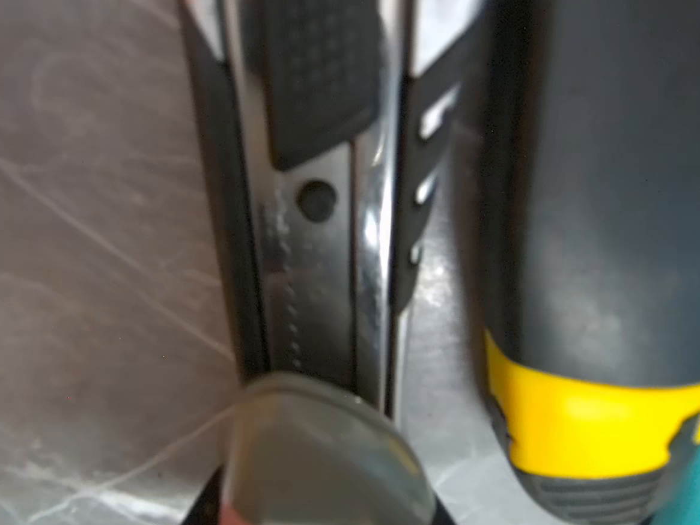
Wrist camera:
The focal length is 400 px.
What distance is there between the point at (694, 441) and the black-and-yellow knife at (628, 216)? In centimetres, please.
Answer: My estimate is 5 centimetres.
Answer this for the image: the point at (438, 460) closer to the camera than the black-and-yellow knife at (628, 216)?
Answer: no
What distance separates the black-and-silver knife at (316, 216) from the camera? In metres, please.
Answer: Somewhere near 0.06 metres.
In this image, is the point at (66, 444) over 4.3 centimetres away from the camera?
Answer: yes
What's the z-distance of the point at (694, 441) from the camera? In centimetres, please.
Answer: I'd say 8 centimetres.
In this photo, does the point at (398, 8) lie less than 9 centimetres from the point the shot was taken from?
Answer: yes
